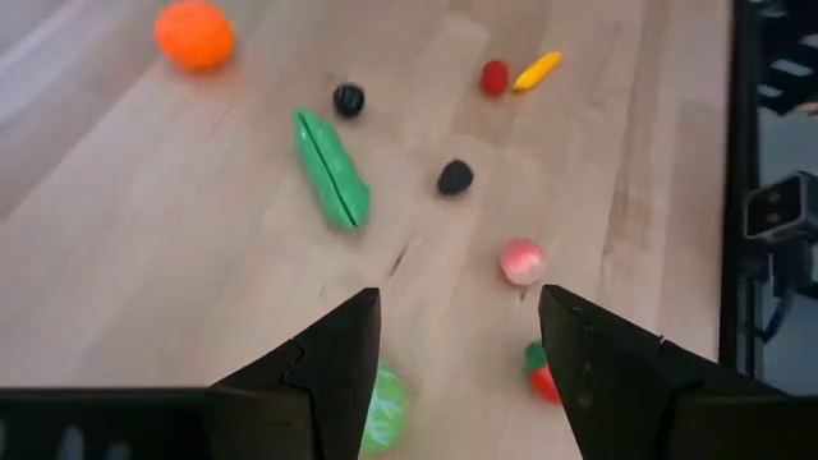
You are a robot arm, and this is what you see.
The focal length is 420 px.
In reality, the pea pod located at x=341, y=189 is 28 mm wide.
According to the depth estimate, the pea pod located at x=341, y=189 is 260 mm from the camera.
